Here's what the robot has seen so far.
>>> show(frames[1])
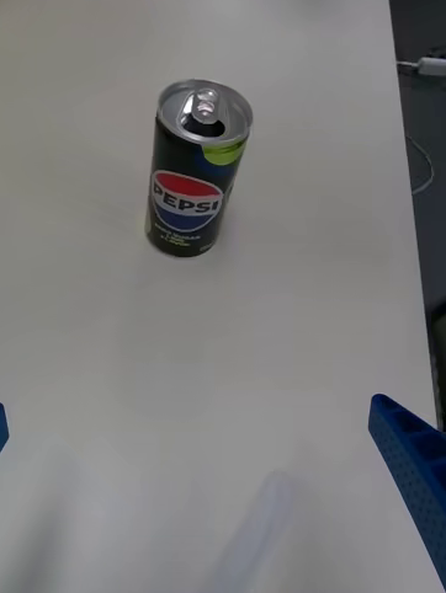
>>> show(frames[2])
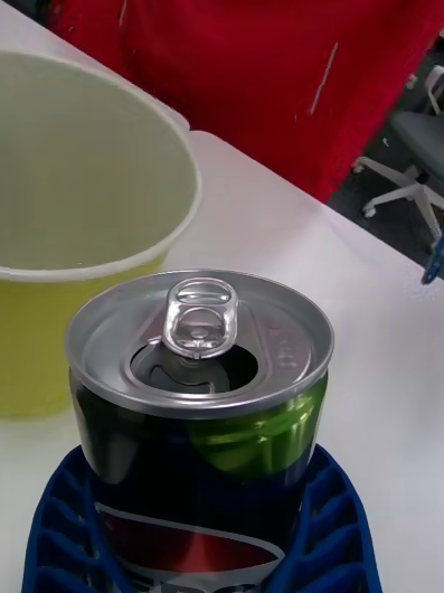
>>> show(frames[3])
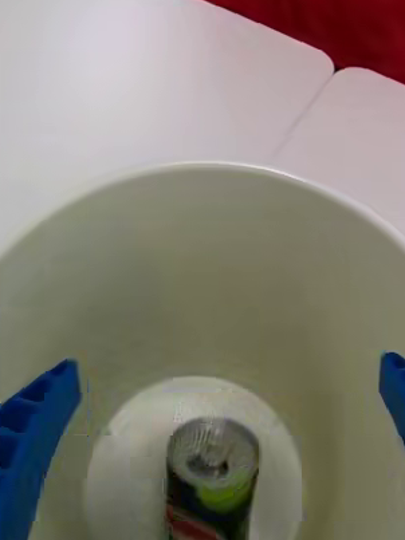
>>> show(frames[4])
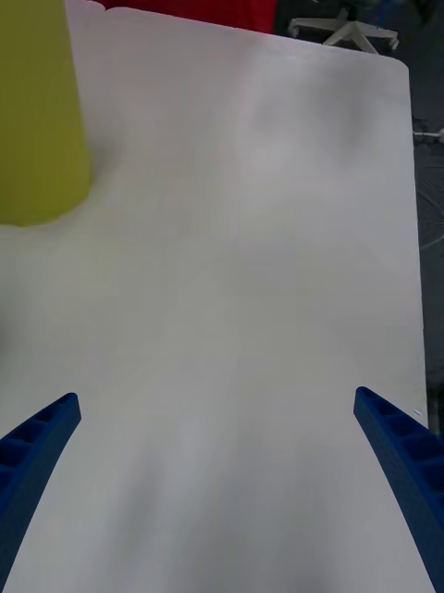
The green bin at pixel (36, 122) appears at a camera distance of 333 millimeters.
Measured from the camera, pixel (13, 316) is 373 millimeters away.
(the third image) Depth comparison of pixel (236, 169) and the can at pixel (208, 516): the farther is the can at pixel (208, 516).
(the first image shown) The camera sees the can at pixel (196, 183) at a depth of 266 millimeters.
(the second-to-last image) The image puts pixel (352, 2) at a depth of 611 millimeters.
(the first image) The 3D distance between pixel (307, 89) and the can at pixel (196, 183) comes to 253 millimeters.
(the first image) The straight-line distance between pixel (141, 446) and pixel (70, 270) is 121 millimeters.
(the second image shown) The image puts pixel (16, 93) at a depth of 316 millimeters.
